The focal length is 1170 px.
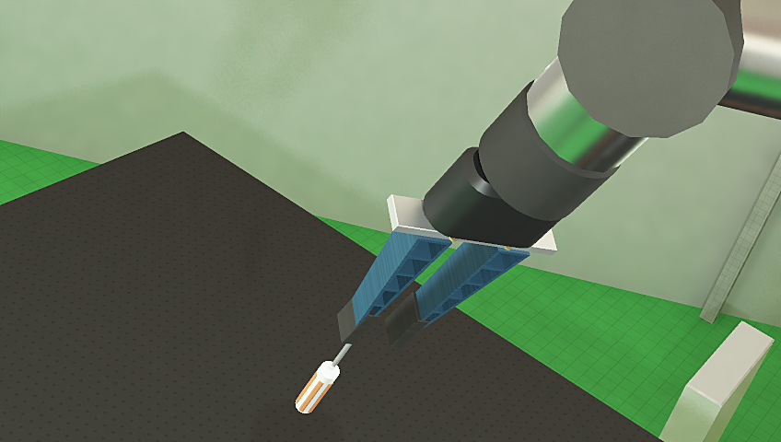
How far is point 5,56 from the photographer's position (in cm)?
294.1

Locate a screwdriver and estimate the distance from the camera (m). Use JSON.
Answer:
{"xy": [320, 383], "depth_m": 0.745}

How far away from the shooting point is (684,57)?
0.467 metres

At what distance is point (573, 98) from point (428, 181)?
2.543 metres

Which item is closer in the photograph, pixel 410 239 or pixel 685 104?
pixel 685 104

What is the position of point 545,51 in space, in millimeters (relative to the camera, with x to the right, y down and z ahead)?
(374, -410, 2833)

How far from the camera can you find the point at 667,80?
474 mm

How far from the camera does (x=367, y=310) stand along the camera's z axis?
26.09 inches

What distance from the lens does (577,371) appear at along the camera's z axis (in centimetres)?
286.8

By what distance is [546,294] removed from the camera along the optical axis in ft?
10.180

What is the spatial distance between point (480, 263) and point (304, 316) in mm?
685

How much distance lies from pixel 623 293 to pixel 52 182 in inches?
60.42

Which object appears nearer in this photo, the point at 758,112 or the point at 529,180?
the point at 758,112

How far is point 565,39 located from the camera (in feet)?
1.602

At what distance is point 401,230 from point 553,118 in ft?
0.354

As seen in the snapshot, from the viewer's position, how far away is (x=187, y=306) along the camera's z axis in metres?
1.269

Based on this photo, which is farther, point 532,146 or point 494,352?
point 494,352

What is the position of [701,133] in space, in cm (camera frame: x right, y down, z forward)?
(77.5, -21.7, 292.8)
